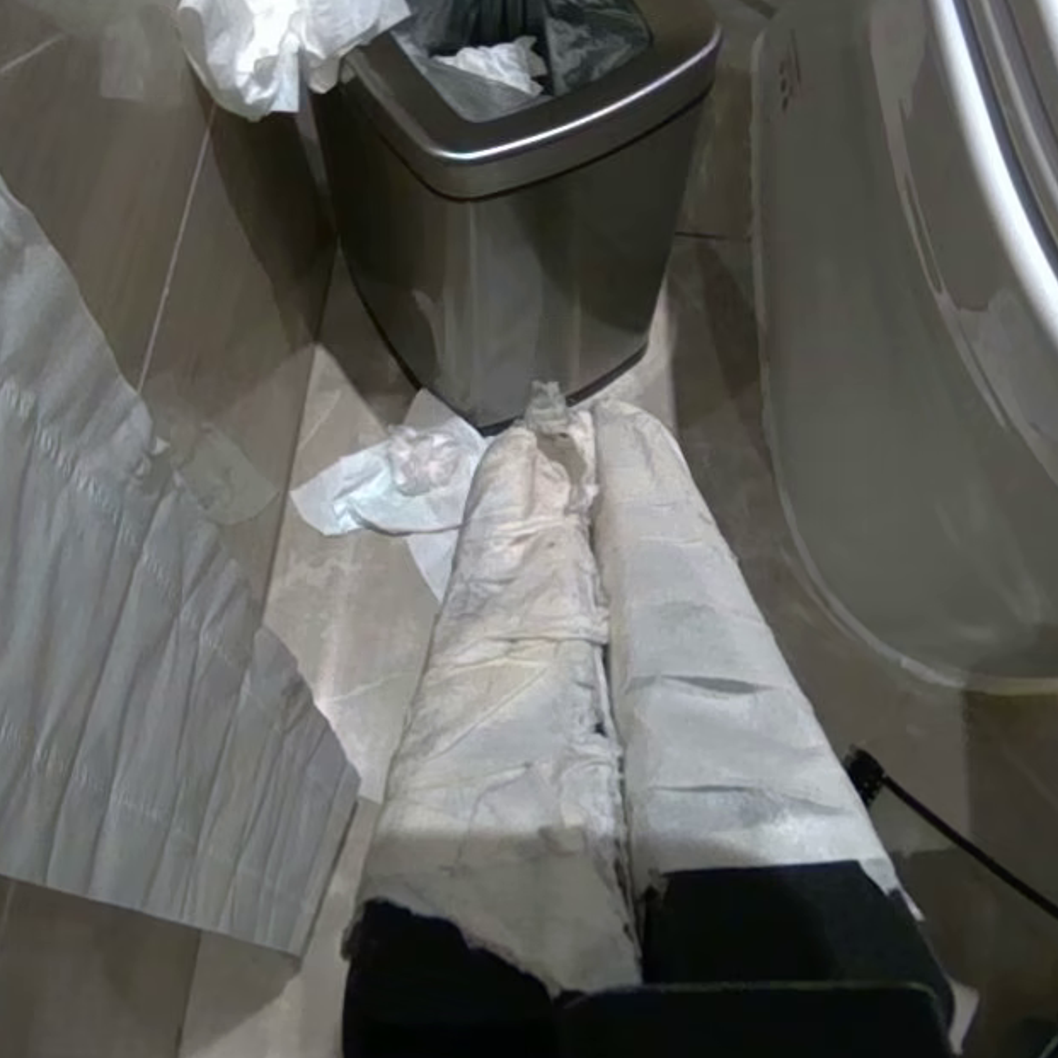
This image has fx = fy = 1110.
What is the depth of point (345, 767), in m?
0.574
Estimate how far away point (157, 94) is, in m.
0.488
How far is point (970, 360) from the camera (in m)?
0.415
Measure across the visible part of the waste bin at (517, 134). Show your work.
Real size ≈ 21.4 cm
Endpoints: (326, 162), (700, 108)
Size in the image = √((700 - 326)² + (162 - 108)²) = 378 px
